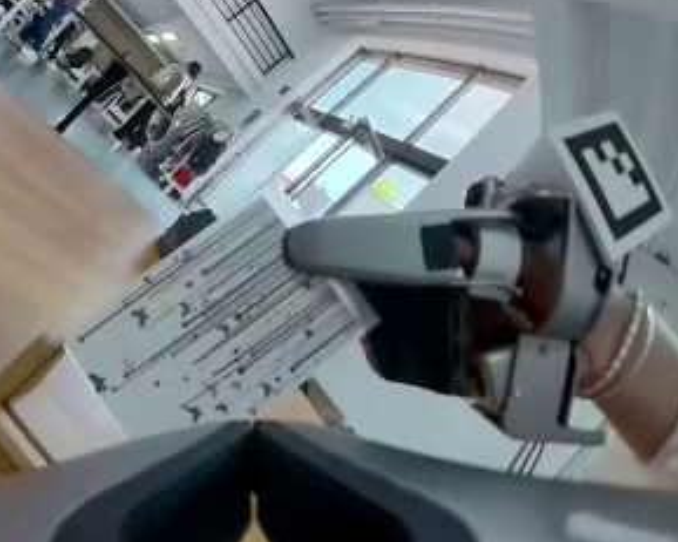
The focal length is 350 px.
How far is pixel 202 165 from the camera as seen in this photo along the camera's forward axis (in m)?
4.45

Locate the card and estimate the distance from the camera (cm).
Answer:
[217, 317], 16.2 cm

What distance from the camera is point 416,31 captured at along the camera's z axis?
15.613ft

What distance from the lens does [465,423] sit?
2420 mm

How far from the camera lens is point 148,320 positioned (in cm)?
15.1

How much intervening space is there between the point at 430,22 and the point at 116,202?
218.53 inches

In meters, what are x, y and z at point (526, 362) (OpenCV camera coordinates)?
(0.087, 0.042, 0.161)

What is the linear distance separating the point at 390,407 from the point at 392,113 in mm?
3777

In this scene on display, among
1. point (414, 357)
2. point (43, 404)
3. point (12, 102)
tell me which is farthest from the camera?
point (12, 102)

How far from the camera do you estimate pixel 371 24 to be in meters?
5.16

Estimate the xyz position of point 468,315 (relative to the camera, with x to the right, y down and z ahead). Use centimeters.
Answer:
(7.2, 2.5, 20.1)

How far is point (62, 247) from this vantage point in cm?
30.3

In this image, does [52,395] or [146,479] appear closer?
[146,479]

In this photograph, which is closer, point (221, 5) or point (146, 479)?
point (146, 479)

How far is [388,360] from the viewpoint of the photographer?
0.21 metres

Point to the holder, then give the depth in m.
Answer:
(31, 402), 0.123 m

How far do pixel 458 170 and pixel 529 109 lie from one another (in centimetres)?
109.7

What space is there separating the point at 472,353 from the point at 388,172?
428.1 centimetres

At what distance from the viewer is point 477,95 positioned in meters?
4.42
